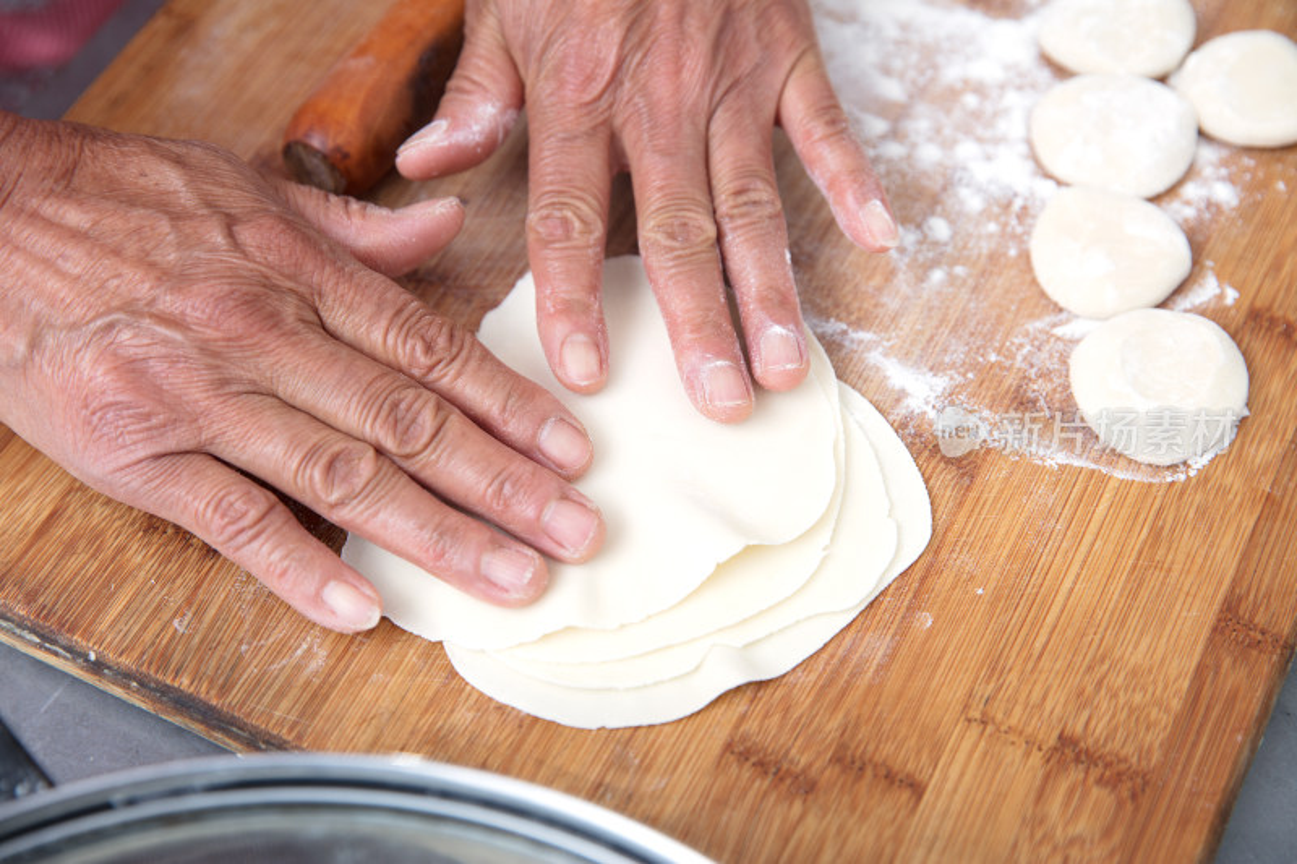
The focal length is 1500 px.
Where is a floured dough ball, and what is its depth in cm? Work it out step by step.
Position in the image: (1160, 384)
Edges: (1072, 365), (1245, 404)
Span in pixels = √((1245 - 1072)² + (404 - 365)²) = 177 px
True span ≈ 4.5 cm
Distance = focal length · true span / span in pixels = 1500 · 4.5 / 177 = 38.1 cm
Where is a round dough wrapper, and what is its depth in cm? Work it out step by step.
Position in the image: (639, 480)
Edges: (396, 621), (829, 373)
Span in pixels = √((829 - 396)² + (621 - 373)²) = 499 px
True span ≈ 12.0 cm
Distance = focal length · true span / span in pixels = 1500 · 12.0 / 499 = 36.1 cm
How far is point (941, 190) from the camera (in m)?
0.426
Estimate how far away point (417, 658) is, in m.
0.349
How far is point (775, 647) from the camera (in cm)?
34.6
